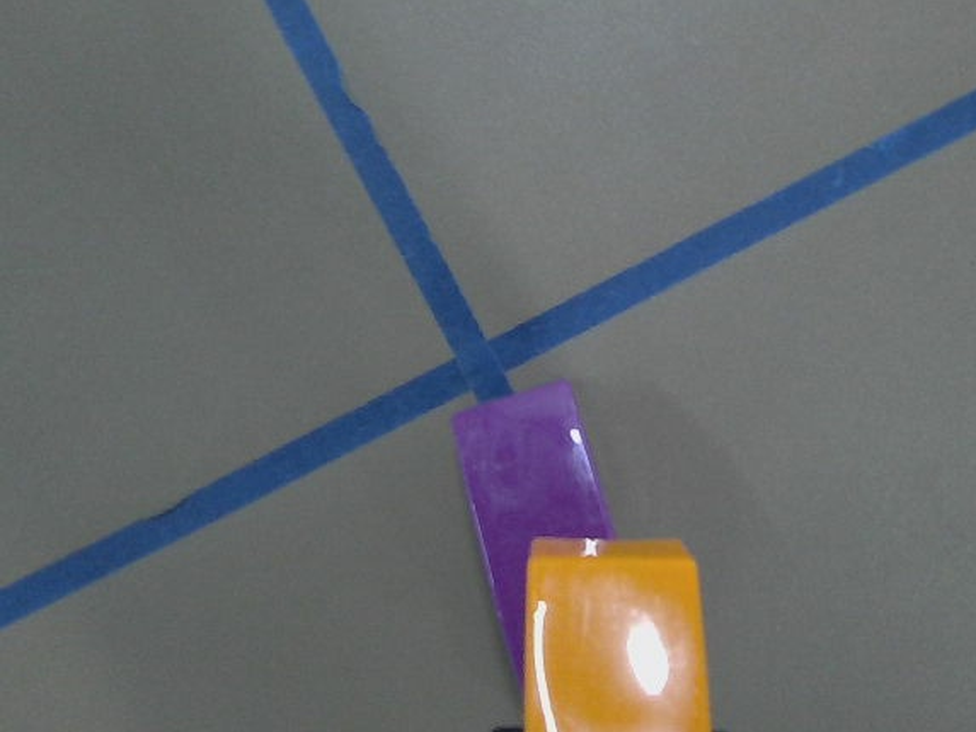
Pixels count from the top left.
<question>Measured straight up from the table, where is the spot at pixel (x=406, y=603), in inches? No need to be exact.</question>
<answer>0 in.</answer>
